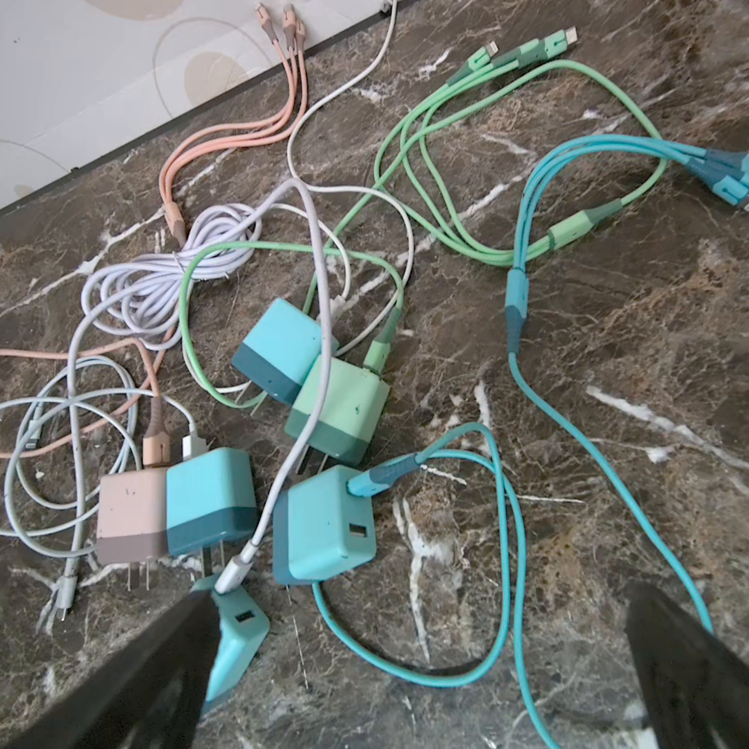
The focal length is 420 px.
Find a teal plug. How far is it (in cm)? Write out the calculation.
Location: (327, 528)
Edges: (273, 530), (373, 519)
Apparent size = sqrt((373 - 273)^2 + (530 - 519)^2) = 101 px
Physical size: about 4.9 cm
Depth = focal length * physical size / apparent size = 420 * 4.9 / 101 = 20.4 cm
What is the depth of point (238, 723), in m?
0.214
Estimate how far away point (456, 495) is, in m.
0.215
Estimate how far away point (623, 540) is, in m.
0.191
